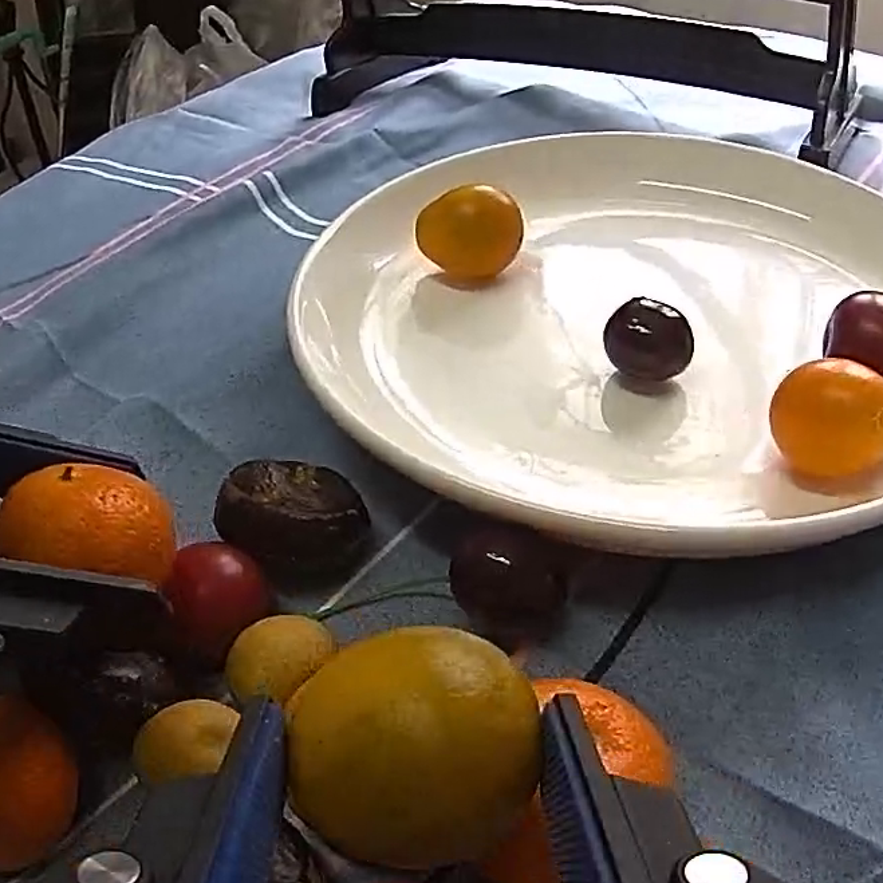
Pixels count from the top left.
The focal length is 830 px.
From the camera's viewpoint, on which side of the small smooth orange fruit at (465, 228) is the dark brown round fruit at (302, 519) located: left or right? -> left
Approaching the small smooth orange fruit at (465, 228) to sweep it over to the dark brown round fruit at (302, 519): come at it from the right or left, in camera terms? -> right
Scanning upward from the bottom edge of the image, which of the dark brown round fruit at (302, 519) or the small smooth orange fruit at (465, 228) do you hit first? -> the dark brown round fruit
